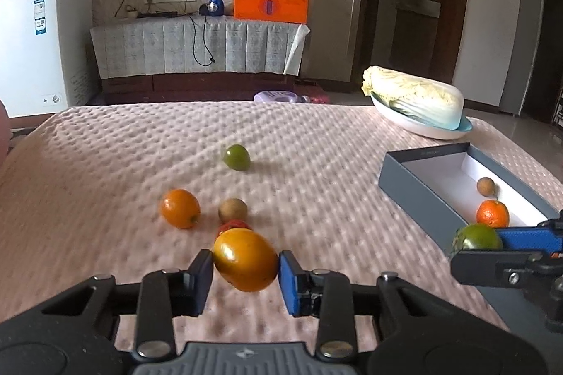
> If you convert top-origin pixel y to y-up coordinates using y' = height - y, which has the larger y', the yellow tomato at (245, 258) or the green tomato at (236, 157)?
the green tomato
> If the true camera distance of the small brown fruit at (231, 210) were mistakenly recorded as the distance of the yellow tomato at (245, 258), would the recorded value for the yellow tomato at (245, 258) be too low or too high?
too high
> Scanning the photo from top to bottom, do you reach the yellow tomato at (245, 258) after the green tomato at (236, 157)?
yes
